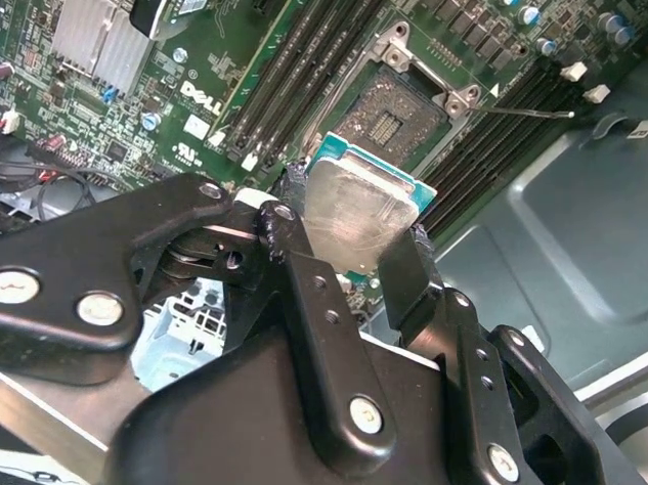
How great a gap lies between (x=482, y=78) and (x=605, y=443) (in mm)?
202

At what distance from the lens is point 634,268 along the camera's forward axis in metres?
0.17

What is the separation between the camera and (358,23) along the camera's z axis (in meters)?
0.22

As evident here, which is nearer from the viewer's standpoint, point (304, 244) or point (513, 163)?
point (304, 244)

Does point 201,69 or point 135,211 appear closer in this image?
point 135,211

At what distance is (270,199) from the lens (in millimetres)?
124

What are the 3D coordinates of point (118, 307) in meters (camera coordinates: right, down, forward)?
(-0.031, 0.010, 0.062)

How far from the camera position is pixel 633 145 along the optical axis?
20.8 cm

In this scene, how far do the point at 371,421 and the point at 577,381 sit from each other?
14.0 cm

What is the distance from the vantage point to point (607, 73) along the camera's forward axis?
0.23 meters

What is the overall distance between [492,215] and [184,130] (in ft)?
0.68

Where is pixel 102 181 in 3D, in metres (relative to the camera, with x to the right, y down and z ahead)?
(-0.151, -0.042, 0.276)

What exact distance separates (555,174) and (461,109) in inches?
2.80

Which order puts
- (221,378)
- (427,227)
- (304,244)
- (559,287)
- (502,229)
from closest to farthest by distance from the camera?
(221,378), (304,244), (559,287), (502,229), (427,227)

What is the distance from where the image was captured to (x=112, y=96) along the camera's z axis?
0.24 metres

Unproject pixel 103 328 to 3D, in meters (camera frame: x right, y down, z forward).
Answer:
(-0.031, 0.012, 0.058)

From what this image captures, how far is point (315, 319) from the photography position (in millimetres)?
75

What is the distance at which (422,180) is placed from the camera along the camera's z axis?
26.8 centimetres

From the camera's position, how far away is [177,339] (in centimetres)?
24.3

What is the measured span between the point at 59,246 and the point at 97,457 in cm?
3.3

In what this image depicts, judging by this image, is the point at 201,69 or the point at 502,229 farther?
the point at 502,229

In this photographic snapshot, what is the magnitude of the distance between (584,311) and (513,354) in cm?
10.2

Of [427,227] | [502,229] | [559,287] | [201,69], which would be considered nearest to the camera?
[559,287]
